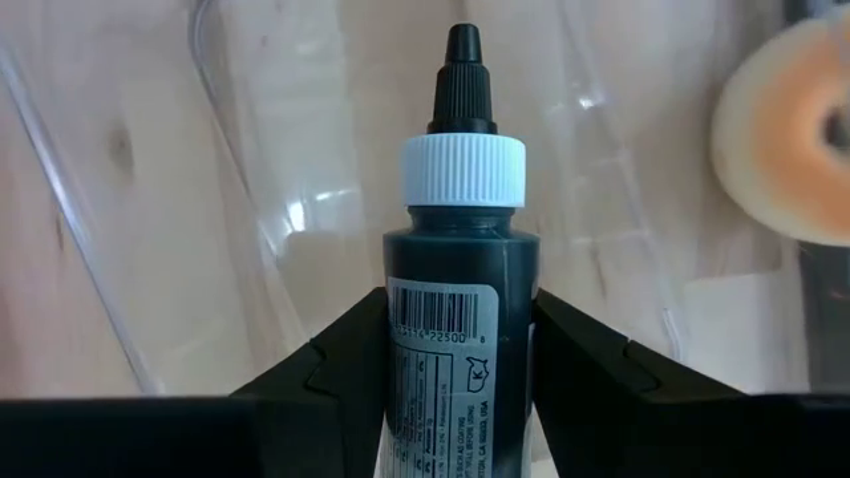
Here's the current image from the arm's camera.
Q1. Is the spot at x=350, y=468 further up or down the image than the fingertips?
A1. down

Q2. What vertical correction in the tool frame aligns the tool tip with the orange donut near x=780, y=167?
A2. up 2.4 centimeters

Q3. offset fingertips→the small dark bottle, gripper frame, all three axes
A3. left 0.2 centimeters, up 1.7 centimeters and back 0.6 centimeters

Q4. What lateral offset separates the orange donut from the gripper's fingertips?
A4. right 12.6 centimeters

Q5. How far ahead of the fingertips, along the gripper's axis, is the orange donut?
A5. 6.7 centimeters

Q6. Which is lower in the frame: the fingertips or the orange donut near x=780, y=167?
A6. the fingertips

